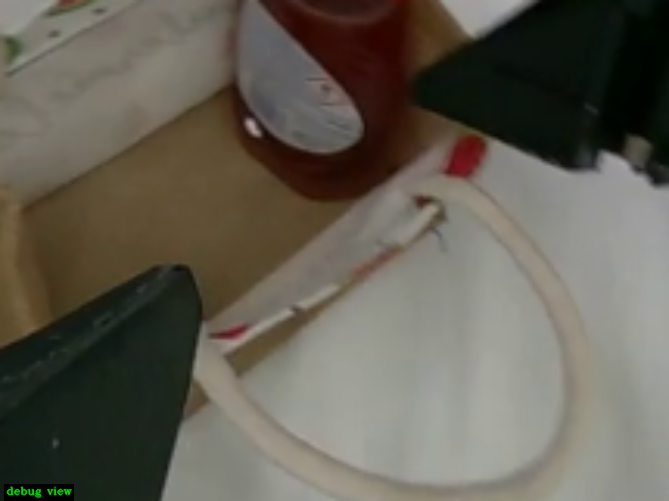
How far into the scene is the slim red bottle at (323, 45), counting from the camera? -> 14.5 inches
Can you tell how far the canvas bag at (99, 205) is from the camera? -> 18.9 inches
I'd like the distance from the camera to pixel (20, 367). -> 4.3 inches
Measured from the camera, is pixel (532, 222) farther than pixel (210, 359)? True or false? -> true
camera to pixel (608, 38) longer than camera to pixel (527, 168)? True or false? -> false
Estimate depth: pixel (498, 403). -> 18.9 inches
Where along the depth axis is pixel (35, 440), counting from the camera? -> 4.0 inches
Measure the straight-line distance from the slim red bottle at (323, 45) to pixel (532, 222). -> 7.8 inches
